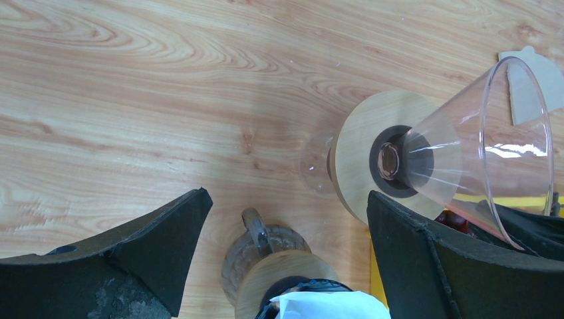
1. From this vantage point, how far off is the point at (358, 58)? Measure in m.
0.390
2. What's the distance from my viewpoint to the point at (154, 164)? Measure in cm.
32.3
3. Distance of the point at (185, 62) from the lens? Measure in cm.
33.3
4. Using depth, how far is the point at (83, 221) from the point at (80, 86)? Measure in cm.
14.6
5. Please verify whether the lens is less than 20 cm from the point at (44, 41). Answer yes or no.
No.
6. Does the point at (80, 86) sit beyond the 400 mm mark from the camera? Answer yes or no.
No.
